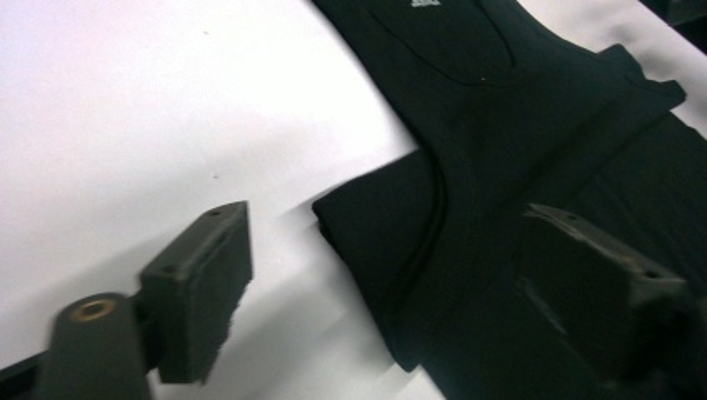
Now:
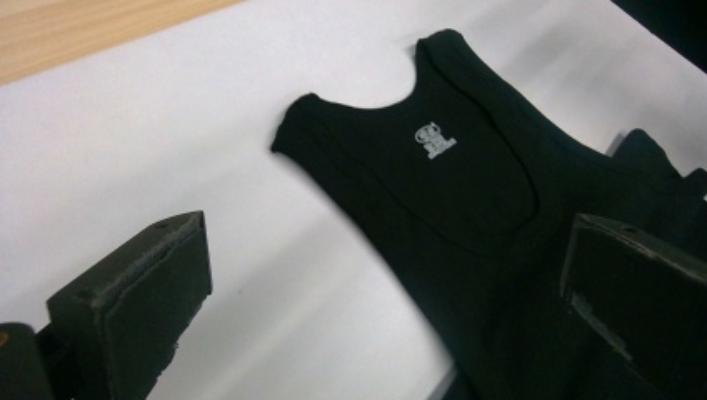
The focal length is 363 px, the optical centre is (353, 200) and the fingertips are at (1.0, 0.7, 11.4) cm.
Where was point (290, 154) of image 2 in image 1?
out of view
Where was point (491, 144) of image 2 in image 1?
[475, 16]
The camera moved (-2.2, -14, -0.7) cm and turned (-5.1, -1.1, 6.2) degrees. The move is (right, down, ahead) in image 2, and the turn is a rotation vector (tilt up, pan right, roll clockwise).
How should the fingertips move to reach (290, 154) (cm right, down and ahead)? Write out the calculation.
Match in image 1: out of view, so can't triangulate
Depth ≈ 22.6 cm
Right of the camera = (x - centre x) · depth / focal length = (290 - 353) · 22.6 / 363 = -3.9 cm
Down from the camera = (y - centre y) · depth / focal length = (154 - 200) · 22.6 / 363 = -2.9 cm
From the fingertips = (right, down, depth) - fingertips = (-3.9, -2.9, 22.6) - (1.0, 0.7, 11.4) = (-4.9, -3.6, 11.2) cm
Between the fingers? no
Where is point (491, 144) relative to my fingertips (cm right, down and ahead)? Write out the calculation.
Match in image 1: (475, 16)
Lens distortion: small
Without the rotation = (475, 16) rotated by (5.1, 1.1, -6.2) degrees = (466, -42)
Parallax in y = -42 - 144 = -186 px
Pixels from centre = -42 - 200 = -242 px
Depth = (focal length · move down - pixels from centre · move ahead) / parallax = (363 · (-14) - (-242) · (-0.7)) / (-186) = (-5082 - 169.4) / (-186) = -5251.4 / (-186) = 28.2 cm
Right of the camera = (x - centre x) · depth / focal length = (491 - 353) · 28.2 / 363 = 10.7 cm
Down from the camera = (y - centre y) · depth / focal length = (144 - 200) · 28.2 / 363 = -4.4 cm
From the fingertips = (right, down, depth) - fingertips = (10.7, -4.4, 28.2) - (1.0, 0.7, 11.4) = (9.7, -5.1, 16.8) cm
Between the fingers? no
